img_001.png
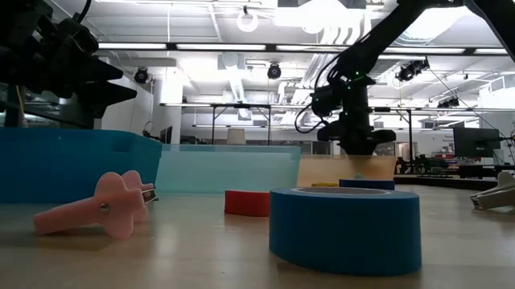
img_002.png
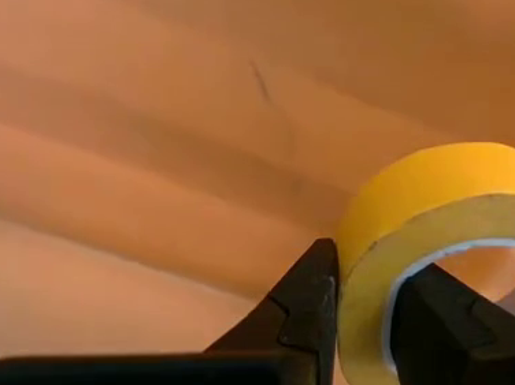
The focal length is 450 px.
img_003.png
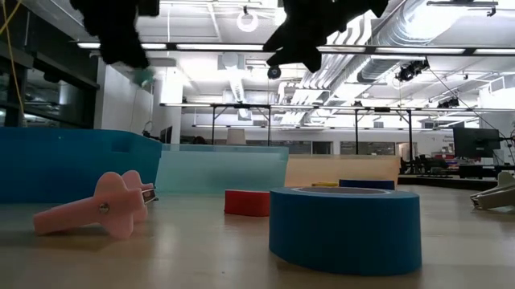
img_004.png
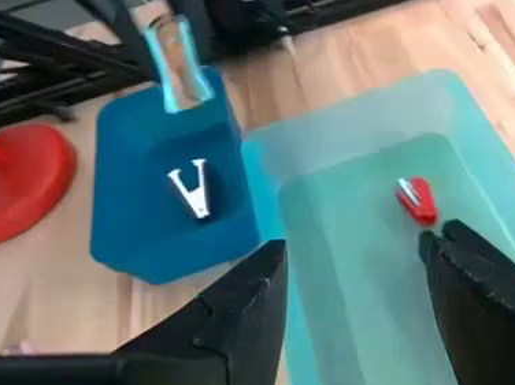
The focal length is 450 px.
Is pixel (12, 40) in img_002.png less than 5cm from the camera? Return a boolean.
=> False
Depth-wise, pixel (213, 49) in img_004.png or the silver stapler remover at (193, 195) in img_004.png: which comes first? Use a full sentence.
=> Of pixel (213, 49) in img_004.png and the silver stapler remover at (193, 195) in img_004.png, the lower depth value goes to the silver stapler remover at (193, 195) in img_004.png.
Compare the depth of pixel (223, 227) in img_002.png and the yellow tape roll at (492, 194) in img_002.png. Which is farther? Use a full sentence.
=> Looking at pixel (223, 227) in img_002.png and the yellow tape roll at (492, 194) in img_002.png, the one further back is pixel (223, 227) in img_002.png.
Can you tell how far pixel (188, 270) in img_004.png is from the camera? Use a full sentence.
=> The depth of pixel (188, 270) in img_004.png is 38.9cm.
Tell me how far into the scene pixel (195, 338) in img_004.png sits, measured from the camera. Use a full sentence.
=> The photo places pixel (195, 338) in img_004.png at a depth of 6.4cm.
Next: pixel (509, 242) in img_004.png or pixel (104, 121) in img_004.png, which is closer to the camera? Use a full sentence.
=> Between pixel (104, 121) in img_004.png and pixel (509, 242) in img_004.png, the nearer to the camera turns out to be pixel (509, 242) in img_004.png.
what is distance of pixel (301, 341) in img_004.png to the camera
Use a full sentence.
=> The camera depth at pixel (301, 341) in img_004.png is 33.3cm.
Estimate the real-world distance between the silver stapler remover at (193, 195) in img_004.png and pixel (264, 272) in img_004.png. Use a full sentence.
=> The real-world distance between the silver stapler remover at (193, 195) in img_004.png and pixel (264, 272) in img_004.png is approximately 34.2cm.
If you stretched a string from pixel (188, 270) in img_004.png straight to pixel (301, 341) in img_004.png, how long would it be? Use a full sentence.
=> Going straight from pixel (188, 270) in img_004.png to pixel (301, 341) in img_004.png covers 11.6cm.
